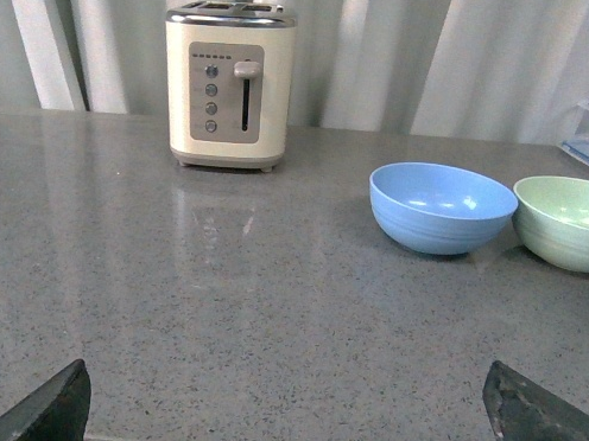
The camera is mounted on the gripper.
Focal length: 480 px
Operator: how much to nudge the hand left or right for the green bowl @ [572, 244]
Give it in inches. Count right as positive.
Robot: 10.7
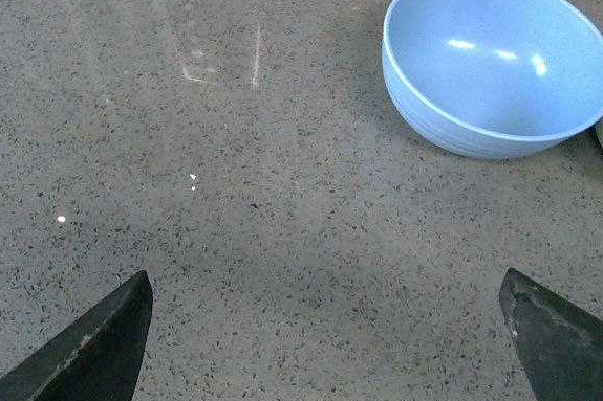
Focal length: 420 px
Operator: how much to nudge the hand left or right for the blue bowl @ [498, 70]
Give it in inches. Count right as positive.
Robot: 5.6
